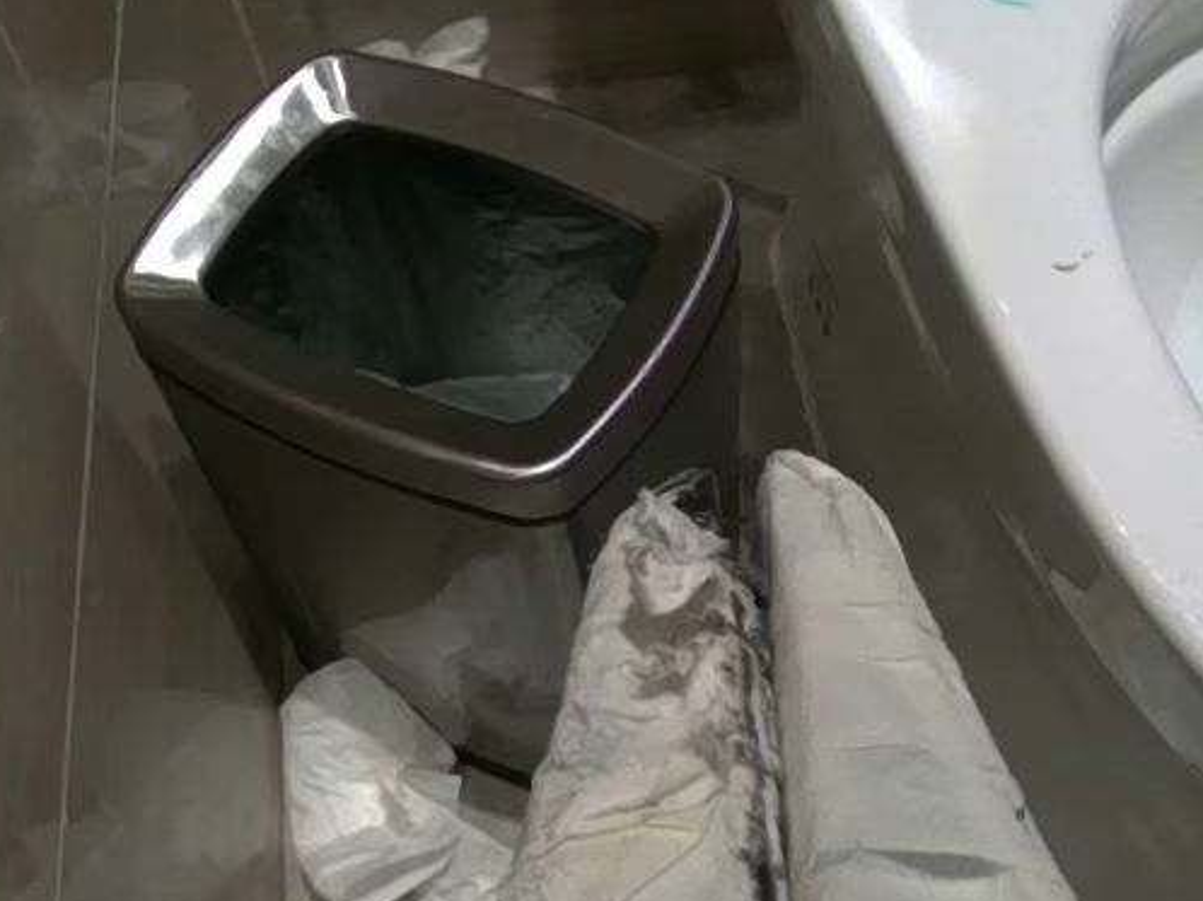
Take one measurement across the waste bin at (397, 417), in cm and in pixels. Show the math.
Physical size ≈ 27.9 cm
Edges: (271, 593), (605, 131)
Apparent size = √((605 - 271)² + (593 - 131)²) = 570 px
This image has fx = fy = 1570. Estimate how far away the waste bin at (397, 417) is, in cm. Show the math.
Depth = focal length · physical size / apparent size = 1570 · 27.9 / 570 = 76.8 cm
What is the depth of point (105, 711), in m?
0.604
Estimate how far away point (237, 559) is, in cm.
85.3
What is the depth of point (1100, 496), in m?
0.414
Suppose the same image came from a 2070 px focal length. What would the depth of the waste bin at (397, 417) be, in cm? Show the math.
Depth = focal length · physical size / apparent size = 2070 · 27.9 / 570 = 101.3 cm
